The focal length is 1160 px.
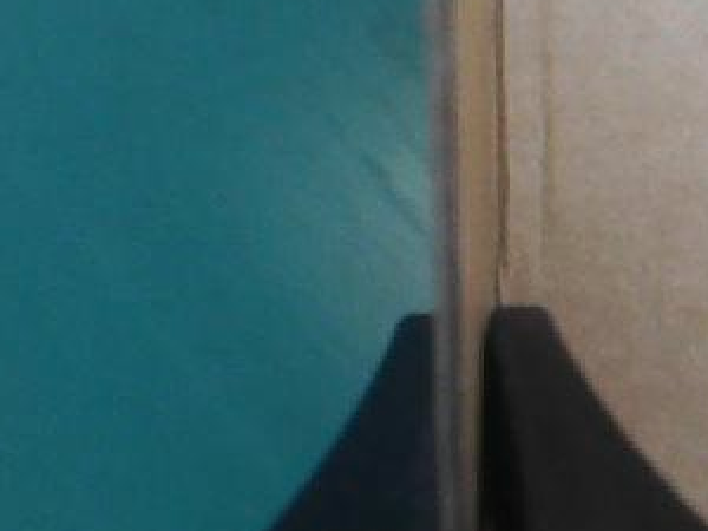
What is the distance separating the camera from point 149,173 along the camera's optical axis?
0.255 metres

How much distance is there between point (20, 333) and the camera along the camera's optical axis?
27.9 cm

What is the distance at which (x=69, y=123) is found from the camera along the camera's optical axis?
0.256m

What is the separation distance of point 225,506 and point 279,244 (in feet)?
0.214

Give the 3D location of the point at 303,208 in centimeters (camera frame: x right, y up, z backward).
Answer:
(-1.1, 1.2, -24.7)

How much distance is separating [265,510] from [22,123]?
0.332 feet

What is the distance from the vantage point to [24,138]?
261mm

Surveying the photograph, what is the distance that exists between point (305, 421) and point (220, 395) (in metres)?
0.020

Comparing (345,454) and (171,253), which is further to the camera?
(171,253)

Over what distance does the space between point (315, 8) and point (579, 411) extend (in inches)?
5.84

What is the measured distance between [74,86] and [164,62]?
0.022 meters

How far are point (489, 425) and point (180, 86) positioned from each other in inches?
6.08

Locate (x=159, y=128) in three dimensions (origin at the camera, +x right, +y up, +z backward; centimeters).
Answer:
(-4.1, 2.9, -25.0)

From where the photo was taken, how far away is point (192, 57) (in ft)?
0.788

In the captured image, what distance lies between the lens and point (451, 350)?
0.108 meters

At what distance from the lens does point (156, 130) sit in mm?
250

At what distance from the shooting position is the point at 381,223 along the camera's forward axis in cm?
24.0

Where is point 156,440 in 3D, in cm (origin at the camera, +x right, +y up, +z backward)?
(-4.4, -3.9, -27.9)

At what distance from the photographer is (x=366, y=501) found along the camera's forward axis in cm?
8.6
